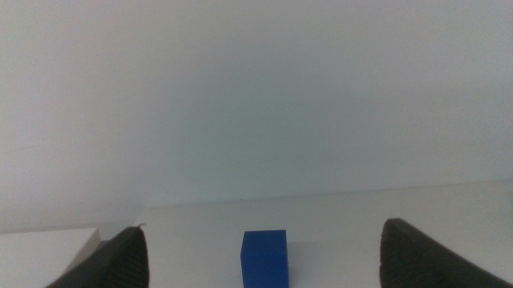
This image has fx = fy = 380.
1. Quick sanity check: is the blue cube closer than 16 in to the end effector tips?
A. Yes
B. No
A
